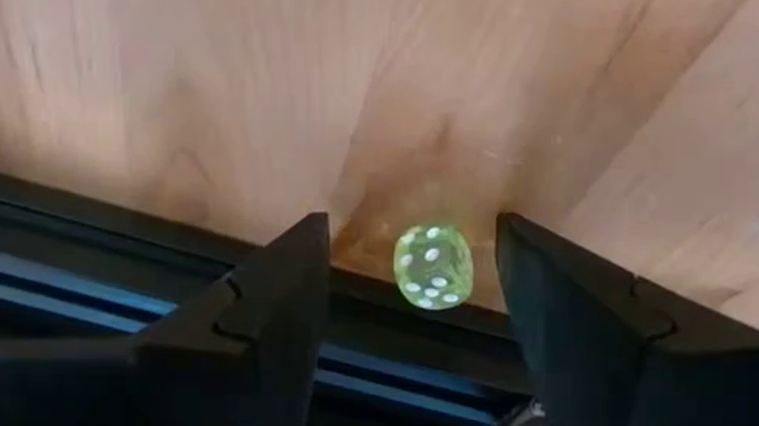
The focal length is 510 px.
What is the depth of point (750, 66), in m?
0.075
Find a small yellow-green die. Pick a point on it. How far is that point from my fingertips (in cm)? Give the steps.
Where the fingertips would meet: at (421, 234), depth ≈ 10.9 cm
Small yellow-green die: at (431, 266), depth ≈ 10.7 cm
Forward = object depth - fingertip depth = 10.7 - 10.9 = -0.2 cm
Right of the fingertips ≈ 0.2 cm
Down from the fingertips ≈ 0.6 cm
Total distance = sqrt(forward^2 + right^2 + down^2) = sqrt((-0.2)^2 + 0.2^2 + 0.6^2) = 0.7 cm
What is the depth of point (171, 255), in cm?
11.8
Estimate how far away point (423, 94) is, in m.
0.087
